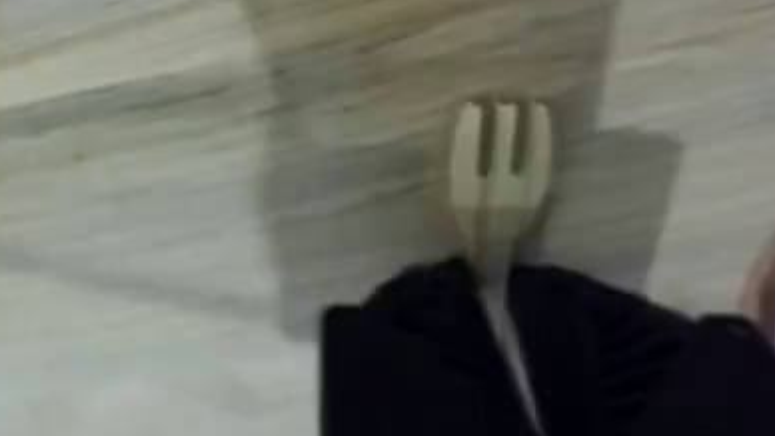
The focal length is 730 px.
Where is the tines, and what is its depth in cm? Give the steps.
Pixel: (500, 165)
Opposite edges: (446, 191), (552, 191)
Span in the image = 552 - 446 = 106 px
Actual span ~ 2.8 cm
Distance = focal length * actual span / span in the image = 730 * 2.8 / 106 = 19.3 cm
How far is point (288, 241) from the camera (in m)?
0.201
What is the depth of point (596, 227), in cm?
20.1
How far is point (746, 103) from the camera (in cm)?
18.3
